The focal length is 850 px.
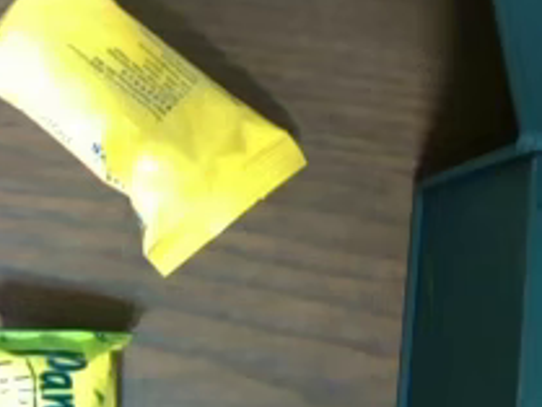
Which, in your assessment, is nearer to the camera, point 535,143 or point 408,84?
point 535,143

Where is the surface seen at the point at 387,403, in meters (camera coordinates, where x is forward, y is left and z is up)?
(0.314, -0.042, -0.073)

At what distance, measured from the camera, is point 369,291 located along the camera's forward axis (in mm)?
317

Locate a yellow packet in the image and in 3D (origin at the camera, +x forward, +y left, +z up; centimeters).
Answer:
[130,99], at (27.1, 4.6, 3.4)

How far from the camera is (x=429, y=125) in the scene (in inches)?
12.89

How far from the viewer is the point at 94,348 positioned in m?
0.273

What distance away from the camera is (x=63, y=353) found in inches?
10.54

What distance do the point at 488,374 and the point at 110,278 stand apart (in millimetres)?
131

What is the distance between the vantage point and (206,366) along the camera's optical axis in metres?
0.302

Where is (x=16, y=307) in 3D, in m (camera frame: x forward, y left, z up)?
(0.290, 0.090, -0.037)

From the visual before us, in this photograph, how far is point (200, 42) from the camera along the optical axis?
313mm

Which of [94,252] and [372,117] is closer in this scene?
[94,252]

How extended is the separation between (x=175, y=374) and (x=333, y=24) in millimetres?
143

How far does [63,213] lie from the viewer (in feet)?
0.972

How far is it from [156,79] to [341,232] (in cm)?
9.1

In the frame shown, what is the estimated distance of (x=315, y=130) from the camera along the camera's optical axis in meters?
0.318

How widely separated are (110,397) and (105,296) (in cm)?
3.8

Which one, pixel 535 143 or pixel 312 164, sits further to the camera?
pixel 312 164
